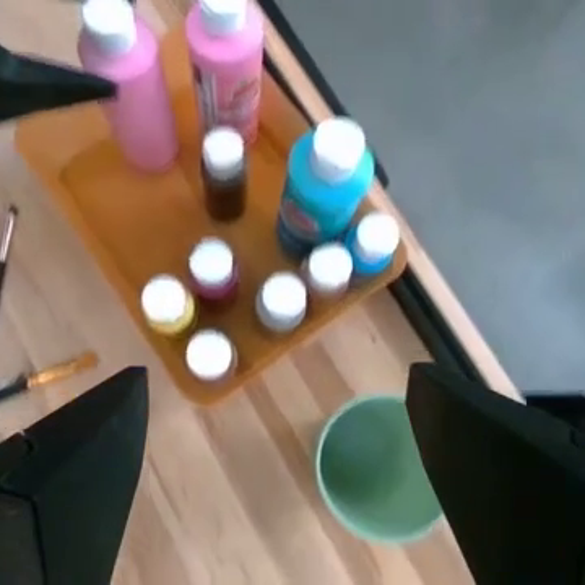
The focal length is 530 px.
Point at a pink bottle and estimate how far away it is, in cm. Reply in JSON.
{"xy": [212, 38], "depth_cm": 31.5}
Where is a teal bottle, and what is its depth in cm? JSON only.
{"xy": [330, 176], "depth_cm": 28.6}
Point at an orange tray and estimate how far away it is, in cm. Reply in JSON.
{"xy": [135, 212], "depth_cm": 44.1}
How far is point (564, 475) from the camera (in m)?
0.063
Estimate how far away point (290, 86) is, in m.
0.453
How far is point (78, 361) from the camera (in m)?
0.411
